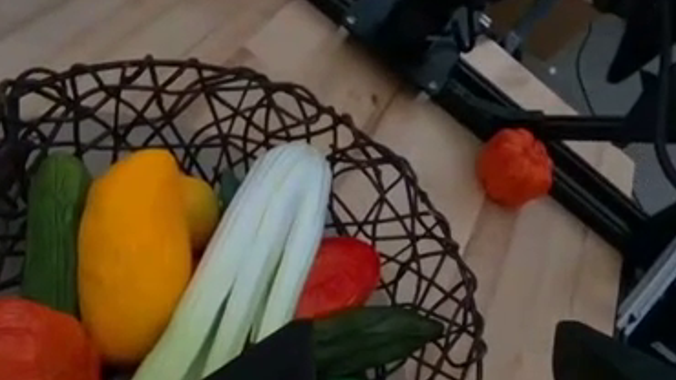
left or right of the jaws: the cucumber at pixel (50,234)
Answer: left
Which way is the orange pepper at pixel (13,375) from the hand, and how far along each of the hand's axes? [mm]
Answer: 164 mm left, 74 mm down, 110 mm forward
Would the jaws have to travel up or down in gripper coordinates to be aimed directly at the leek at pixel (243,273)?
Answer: down
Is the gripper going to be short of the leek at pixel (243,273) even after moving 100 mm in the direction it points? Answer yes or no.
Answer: yes
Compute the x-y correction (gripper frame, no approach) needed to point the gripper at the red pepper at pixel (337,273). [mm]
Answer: 46 mm left, 89 mm down
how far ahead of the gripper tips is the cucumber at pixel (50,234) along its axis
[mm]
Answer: about 205 mm
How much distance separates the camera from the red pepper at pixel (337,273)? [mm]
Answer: about 383 mm
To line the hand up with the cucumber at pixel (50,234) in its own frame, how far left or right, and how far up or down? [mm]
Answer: 196 mm left, 46 mm down
